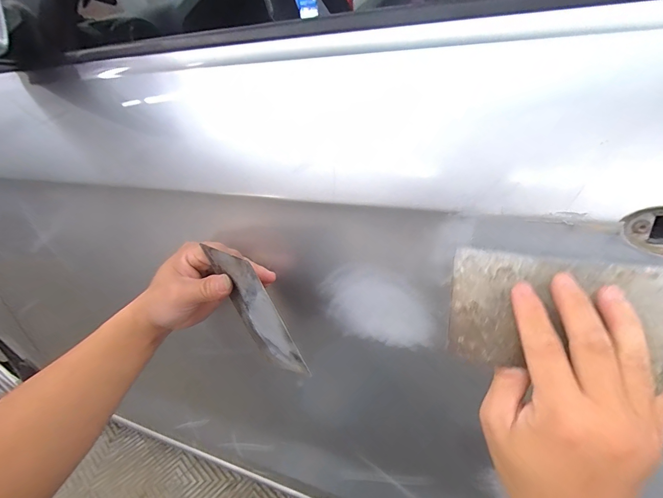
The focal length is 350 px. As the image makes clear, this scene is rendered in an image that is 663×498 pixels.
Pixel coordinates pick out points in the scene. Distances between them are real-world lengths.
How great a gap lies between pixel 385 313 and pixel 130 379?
244 mm

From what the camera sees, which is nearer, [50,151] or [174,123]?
[174,123]

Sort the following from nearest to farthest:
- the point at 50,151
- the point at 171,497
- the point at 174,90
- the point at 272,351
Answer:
the point at 272,351 → the point at 174,90 → the point at 50,151 → the point at 171,497

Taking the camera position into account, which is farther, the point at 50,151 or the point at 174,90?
the point at 50,151

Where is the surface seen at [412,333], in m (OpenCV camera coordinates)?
(0.071, 0.074, 0.309)

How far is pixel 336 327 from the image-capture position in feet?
1.115

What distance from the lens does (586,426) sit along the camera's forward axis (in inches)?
6.66

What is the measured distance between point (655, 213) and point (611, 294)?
0.064m

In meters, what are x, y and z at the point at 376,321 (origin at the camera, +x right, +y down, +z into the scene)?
(0.042, 0.067, 0.322)

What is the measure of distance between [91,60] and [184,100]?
4.08 inches

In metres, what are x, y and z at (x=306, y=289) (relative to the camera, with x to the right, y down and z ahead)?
(-0.024, 0.040, 0.343)

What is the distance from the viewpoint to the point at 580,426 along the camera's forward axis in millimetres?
170

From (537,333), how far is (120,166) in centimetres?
66.7

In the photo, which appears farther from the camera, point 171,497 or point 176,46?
point 171,497

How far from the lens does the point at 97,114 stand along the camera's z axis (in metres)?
0.472

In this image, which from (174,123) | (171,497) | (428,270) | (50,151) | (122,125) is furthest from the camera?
(171,497)

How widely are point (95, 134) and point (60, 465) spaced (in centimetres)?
44.7

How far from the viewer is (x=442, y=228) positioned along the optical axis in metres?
0.266

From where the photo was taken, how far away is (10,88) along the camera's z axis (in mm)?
426

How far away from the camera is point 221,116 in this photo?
423 millimetres

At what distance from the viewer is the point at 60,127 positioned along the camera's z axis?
1.743ft

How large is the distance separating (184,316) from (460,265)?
0.238 m

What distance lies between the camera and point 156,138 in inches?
18.64
